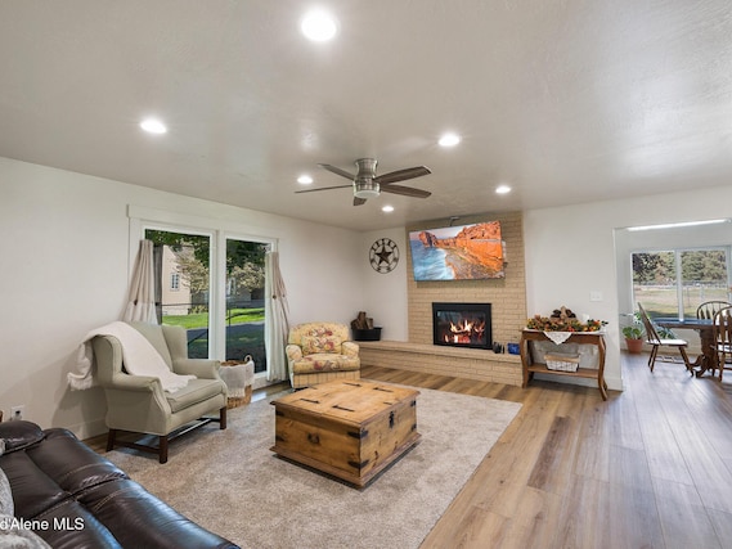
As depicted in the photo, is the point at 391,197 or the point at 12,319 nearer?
the point at 12,319

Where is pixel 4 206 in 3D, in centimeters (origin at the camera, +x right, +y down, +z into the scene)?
(-303, -57, 283)

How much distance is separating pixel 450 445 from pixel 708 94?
2.95m

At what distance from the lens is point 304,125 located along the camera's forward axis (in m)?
2.32

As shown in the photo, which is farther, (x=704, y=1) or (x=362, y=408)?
(x=362, y=408)

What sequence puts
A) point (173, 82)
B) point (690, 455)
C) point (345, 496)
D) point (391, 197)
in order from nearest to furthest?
point (173, 82), point (345, 496), point (690, 455), point (391, 197)

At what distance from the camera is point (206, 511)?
6.86 ft

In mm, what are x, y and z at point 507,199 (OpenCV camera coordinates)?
(1842, -974, 4468)

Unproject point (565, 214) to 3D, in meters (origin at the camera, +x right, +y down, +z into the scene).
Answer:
(2.80, -0.85, 4.83)

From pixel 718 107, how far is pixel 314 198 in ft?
11.5

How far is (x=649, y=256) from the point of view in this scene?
696cm

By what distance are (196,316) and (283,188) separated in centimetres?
196

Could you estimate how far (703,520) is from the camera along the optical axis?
1.98 m

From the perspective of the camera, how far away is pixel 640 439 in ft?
9.91

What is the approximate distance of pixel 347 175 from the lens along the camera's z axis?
266 centimetres

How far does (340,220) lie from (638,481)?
4606mm

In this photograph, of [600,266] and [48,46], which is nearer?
[48,46]

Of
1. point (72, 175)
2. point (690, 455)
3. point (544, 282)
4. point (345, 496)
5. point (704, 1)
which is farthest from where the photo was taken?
point (544, 282)

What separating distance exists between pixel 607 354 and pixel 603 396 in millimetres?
659

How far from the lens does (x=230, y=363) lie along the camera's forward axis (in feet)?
13.4

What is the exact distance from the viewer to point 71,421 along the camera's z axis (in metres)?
3.13

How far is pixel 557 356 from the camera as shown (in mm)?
4443

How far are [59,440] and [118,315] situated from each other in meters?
1.78
